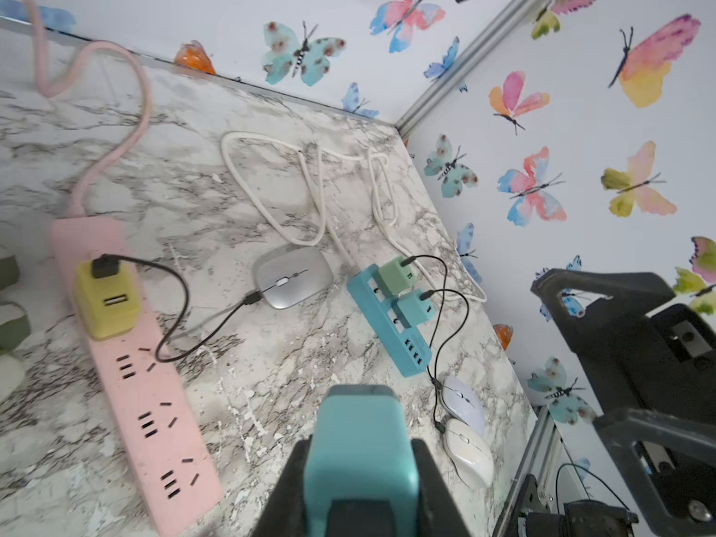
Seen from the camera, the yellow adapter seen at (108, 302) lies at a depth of 19.0 centimeters.
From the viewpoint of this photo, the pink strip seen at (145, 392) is 22.1 centimeters away.
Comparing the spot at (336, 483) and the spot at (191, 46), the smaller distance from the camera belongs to the spot at (336, 483).
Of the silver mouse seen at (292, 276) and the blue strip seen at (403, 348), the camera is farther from the blue strip.
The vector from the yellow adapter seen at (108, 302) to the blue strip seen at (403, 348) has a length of 33.8 centimeters.
